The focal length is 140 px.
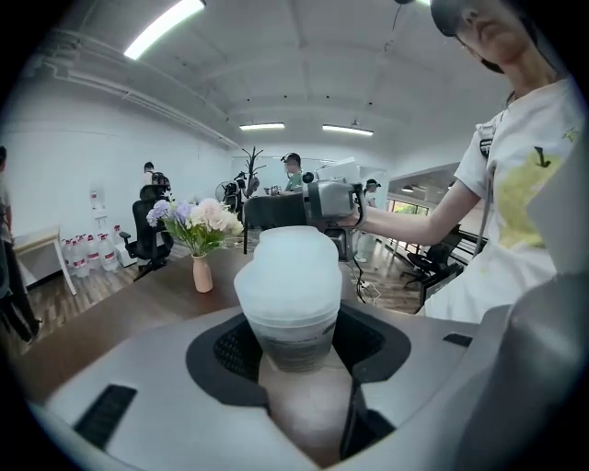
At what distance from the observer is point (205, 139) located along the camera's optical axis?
315.3 centimetres

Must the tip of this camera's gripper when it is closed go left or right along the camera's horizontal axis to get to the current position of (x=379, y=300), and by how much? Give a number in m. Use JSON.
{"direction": "right", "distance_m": 1.068}

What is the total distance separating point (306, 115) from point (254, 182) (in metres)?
3.326

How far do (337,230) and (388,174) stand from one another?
4966mm

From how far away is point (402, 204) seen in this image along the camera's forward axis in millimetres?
3789

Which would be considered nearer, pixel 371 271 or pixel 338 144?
pixel 371 271

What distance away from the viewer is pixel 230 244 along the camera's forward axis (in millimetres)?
2784

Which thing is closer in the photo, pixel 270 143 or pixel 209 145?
pixel 209 145

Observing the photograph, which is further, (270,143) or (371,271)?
(270,143)

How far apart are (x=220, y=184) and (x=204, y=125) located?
75.89 inches

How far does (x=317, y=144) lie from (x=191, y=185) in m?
3.869

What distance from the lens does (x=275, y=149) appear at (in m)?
4.159

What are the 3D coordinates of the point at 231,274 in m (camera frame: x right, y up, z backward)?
(-0.256, -0.162, -0.514)

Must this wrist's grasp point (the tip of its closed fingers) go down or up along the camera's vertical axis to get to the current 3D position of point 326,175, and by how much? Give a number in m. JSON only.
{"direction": "up", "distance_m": 0.137}

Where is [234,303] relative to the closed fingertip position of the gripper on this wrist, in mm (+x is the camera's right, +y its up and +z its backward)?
(-194, -156, -266)

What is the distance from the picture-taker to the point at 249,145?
13.841ft

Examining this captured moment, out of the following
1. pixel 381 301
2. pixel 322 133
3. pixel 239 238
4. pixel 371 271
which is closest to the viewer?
pixel 381 301

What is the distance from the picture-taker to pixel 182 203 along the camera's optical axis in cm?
31.2

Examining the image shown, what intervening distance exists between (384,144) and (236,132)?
16.412 feet

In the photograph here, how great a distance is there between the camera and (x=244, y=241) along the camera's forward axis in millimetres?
2047

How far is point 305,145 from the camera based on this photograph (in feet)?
13.137

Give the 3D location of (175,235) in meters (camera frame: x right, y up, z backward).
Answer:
(-0.327, -0.002, -0.309)

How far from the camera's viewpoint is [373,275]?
2111 millimetres

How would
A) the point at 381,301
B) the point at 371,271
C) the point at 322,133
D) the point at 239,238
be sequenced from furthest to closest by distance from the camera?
the point at 322,133
the point at 239,238
the point at 371,271
the point at 381,301

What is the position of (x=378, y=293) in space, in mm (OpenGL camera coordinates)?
(1129, -815, -1643)

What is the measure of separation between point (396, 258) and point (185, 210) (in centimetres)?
376.8

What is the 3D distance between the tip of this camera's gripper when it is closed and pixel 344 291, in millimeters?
433
